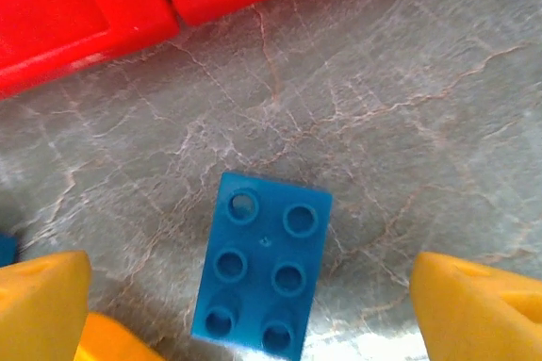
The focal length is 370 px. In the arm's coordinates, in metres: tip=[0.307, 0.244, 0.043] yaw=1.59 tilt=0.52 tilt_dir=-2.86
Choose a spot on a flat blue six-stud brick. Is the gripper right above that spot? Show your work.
Flat blue six-stud brick: pixel (263, 276)
Going straight down, the gripper lands at: (256, 260)
Error right in the picture ≈ 0.002 m
Error up in the picture ≈ -0.004 m
Picture right, in the arm's axes = (cos(yaw), sin(yaw)) = (cos(1.59), sin(1.59)) = (-0.019, 1.000)
Picture up, in the arm's axes = (-sin(yaw), cos(yaw)) = (-1.000, -0.019)
Move = error right × picture right + error up × picture up = 0.002 × (-0.019, 1.000) + (-0.004) × (-1.000, -0.019) = (0.004, 0.002) m
New position = tip + move = (0.307, 0.244) + (0.004, 0.002) = (0.311, 0.246) m
Length of the move = √(0.004² + 0.002²) = 0.004 m
Lined up (within 0.02 m)? 0.004 < 0.02, so yes
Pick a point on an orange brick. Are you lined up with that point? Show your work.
Orange brick: pixel (115, 342)
Going straight down, the gripper lands at: (256, 260)
Error right in the picture ≈ -0.044 m
Error up in the picture ≈ -0.028 m
Picture right, in the arm's axes = (cos(yaw), sin(yaw)) = (cos(1.59), sin(1.59)) = (-0.019, 1.000)
Picture up, in the arm's axes = (-sin(yaw), cos(yaw)) = (-1.000, -0.019)
Move = error right × picture right + error up × picture up = -0.044 × (-0.019, 1.000) + (-0.028) × (-1.000, -0.019) = (0.029, -0.043) m
New position = tip + move = (0.307, 0.244) + (0.029, -0.043) = (0.336, 0.201) m
Length of the move = √(0.029² + (-0.043)²) = 0.052 m
Lined up (within 0.02 m)? 0.052 ≥ 0.02, so no
